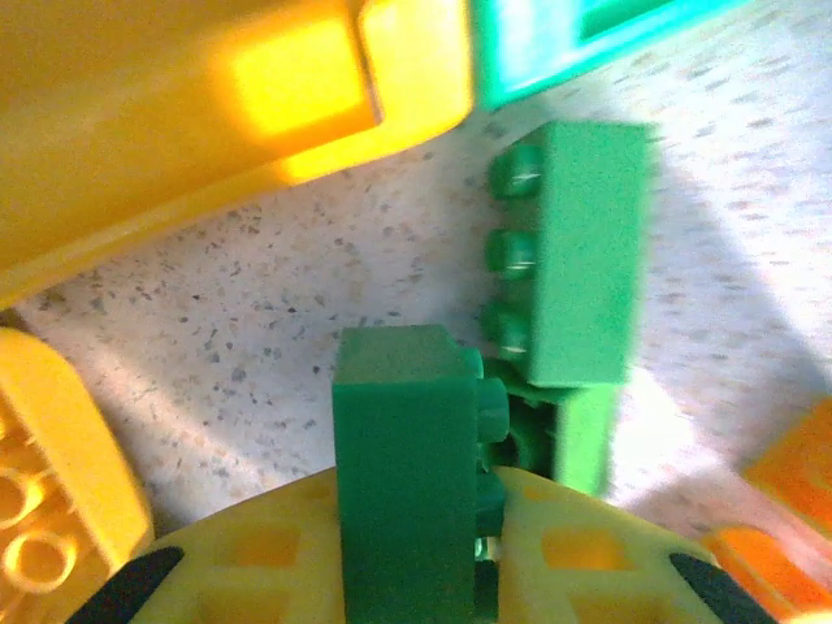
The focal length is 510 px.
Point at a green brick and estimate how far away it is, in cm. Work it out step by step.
Pixel: (573, 181)
Endpoints: (560, 386), (572, 122)
Span in pixels = √((572 − 560)² + (386 − 122)²) = 264 px
Actual span ≈ 4.7 cm
Depth = focal length × actual span / span in pixels = 510 × 4.7 / 264 = 9.1 cm
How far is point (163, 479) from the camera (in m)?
0.126
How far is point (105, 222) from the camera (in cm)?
8.1
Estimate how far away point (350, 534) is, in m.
0.069
